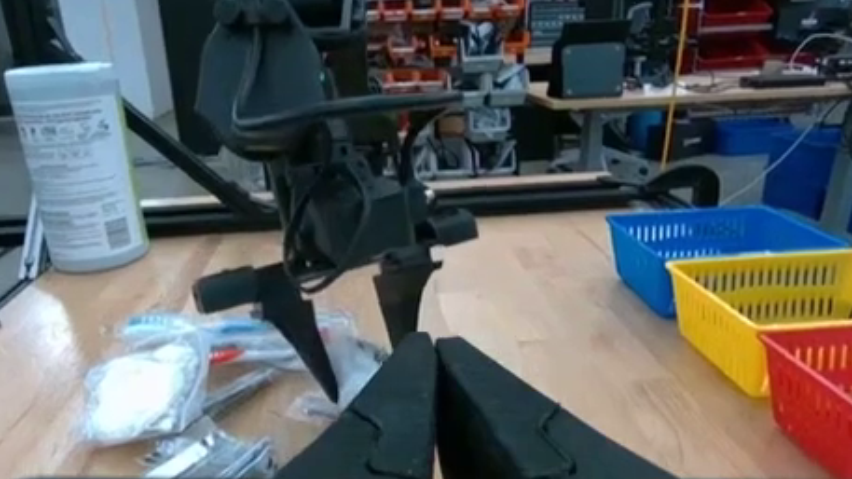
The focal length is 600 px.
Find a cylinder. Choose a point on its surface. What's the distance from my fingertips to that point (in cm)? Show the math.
Where the fingertips would meet: at (429, 355), depth ≈ 10.9 cm
Cylinder: at (66, 101), depth ≈ 58.2 cm
Ahead = object depth − fingertip depth = 58.2 − 10.9 = 47.3 cm
Right of the fingertips ≈ -30.6 cm
Down from the fingertips ≈ -16.5 cm
Distance = √(ahead² + right² + down²) = √(47.3² + (-30.6)² + (-16.5)²) = 58.7 cm
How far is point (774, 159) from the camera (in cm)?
322.4
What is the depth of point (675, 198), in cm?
73.6
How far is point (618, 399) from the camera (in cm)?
39.0
